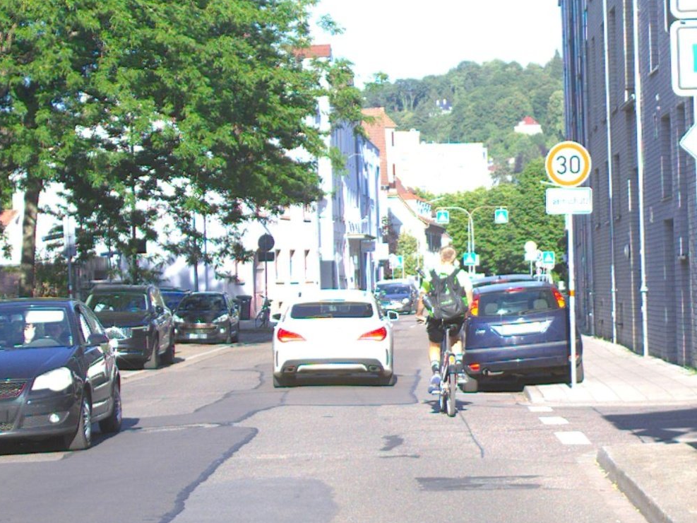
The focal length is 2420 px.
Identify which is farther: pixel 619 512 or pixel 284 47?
pixel 284 47

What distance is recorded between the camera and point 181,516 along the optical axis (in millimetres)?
16406

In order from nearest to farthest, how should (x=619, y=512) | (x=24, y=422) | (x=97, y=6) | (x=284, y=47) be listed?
(x=619, y=512), (x=24, y=422), (x=97, y=6), (x=284, y=47)

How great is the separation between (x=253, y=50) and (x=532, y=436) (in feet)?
115

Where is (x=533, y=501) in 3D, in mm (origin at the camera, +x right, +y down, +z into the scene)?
(1298, 1672, 16938)

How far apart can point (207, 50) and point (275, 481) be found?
3803 centimetres

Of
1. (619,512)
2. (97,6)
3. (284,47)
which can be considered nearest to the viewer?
(619,512)

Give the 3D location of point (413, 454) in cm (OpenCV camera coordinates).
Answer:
(57, 166, 2106)

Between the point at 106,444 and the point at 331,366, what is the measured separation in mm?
11504

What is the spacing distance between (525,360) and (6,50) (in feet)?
83.3

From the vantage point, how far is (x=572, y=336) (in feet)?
108

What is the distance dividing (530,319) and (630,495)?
52.0 ft

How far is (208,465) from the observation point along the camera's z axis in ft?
66.6

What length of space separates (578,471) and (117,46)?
46420mm

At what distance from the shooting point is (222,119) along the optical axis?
57645 mm

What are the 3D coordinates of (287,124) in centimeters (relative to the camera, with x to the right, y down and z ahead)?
(-162, -361, 6424)

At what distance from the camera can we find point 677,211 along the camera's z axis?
40590 mm

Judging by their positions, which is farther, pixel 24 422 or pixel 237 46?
pixel 237 46

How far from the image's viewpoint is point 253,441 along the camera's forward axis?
76.4ft

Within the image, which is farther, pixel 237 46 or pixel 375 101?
pixel 375 101

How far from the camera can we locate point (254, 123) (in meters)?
57.3

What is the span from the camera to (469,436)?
23317 mm

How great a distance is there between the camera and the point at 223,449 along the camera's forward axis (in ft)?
73.0
